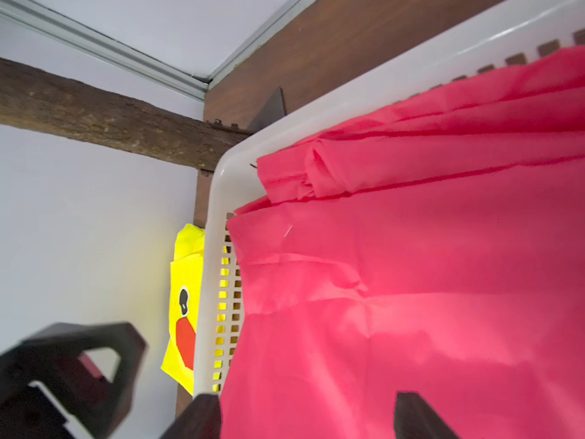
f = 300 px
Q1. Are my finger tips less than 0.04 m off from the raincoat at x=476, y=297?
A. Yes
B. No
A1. B.

